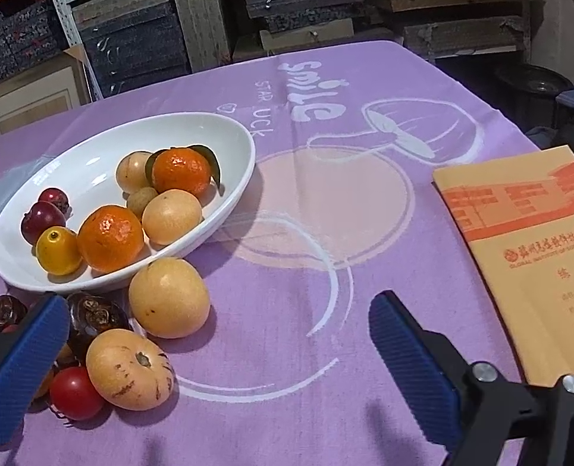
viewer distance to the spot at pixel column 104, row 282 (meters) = 0.20
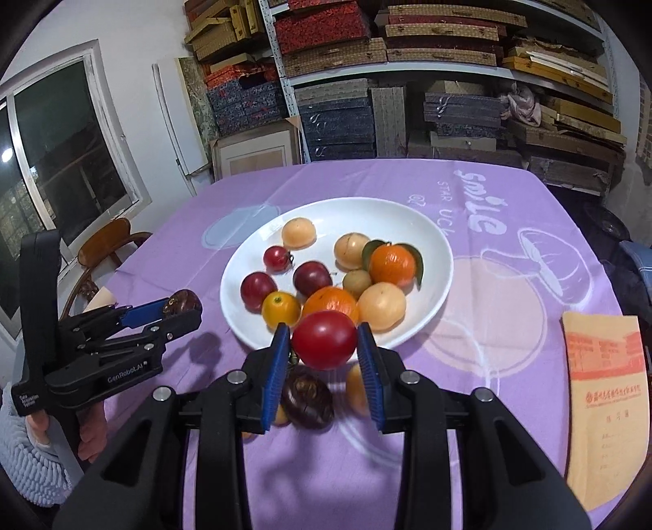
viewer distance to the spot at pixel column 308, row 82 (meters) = 1.08
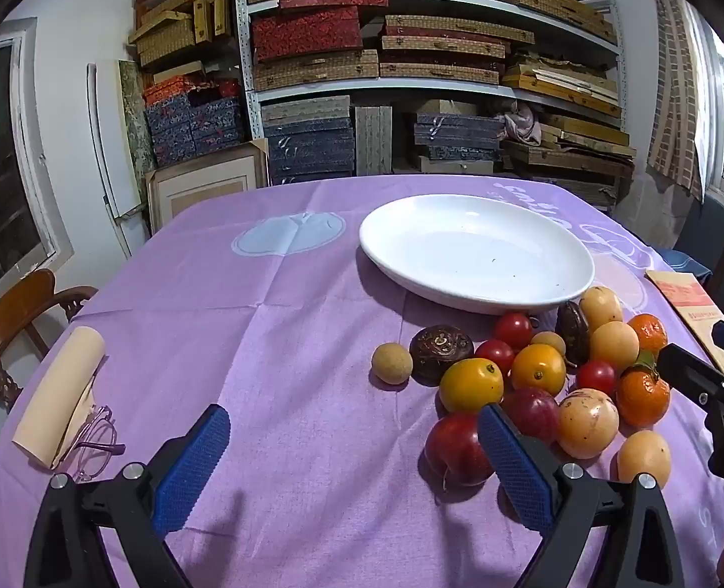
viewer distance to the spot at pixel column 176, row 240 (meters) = 0.47
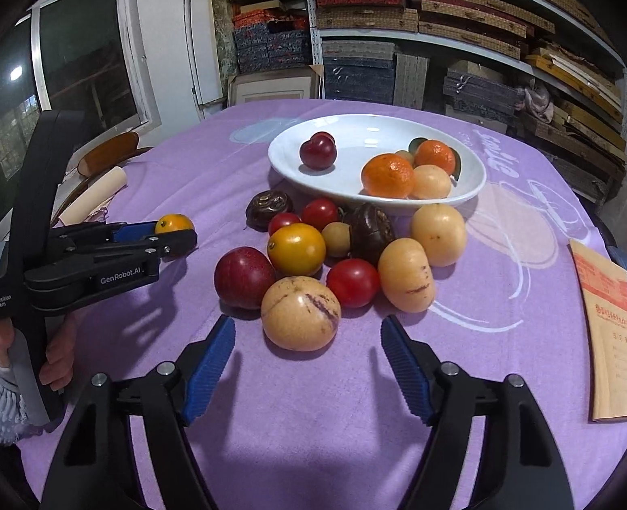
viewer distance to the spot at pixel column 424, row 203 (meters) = 0.17
